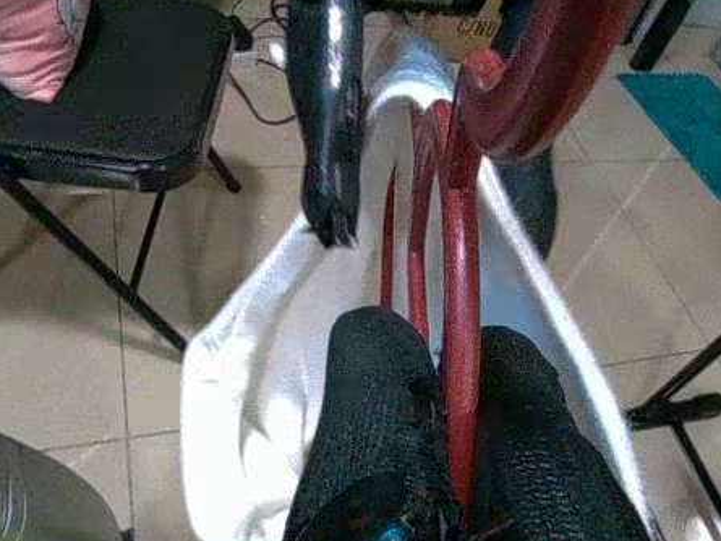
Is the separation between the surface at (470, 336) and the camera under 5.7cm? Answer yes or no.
No
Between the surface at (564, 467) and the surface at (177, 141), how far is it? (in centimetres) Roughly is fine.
85
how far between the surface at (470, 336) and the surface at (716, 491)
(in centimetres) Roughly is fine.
112
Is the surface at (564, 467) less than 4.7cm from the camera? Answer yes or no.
No
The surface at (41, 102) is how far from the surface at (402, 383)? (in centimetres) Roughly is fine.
90
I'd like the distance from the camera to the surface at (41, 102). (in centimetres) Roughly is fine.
84
